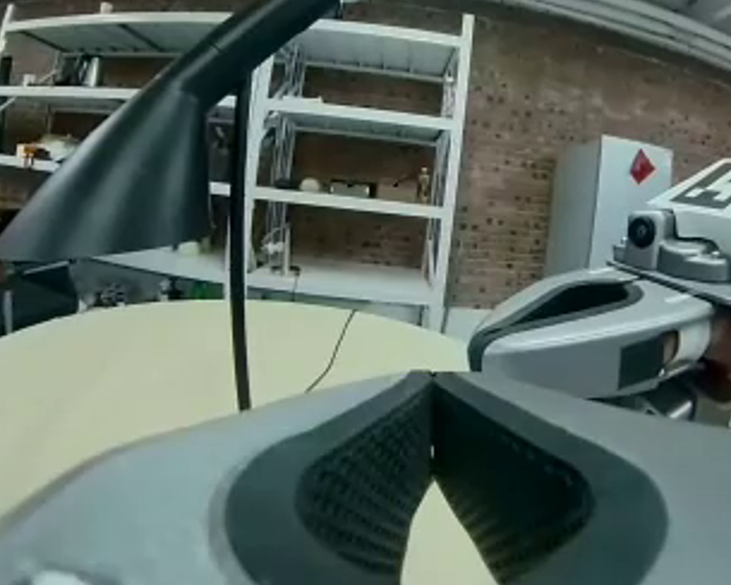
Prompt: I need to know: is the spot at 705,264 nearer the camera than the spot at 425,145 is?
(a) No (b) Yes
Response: (b)

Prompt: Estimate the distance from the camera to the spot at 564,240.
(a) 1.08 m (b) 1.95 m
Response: (b)

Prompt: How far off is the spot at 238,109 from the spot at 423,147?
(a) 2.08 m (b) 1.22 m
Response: (a)

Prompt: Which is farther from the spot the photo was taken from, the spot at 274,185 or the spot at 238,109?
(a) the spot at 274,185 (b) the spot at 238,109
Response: (a)

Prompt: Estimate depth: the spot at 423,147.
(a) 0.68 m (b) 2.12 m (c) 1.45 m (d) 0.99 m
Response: (b)

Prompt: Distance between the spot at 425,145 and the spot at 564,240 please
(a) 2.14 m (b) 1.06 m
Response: (b)

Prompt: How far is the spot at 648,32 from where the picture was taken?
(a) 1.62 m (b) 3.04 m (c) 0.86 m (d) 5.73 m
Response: (a)

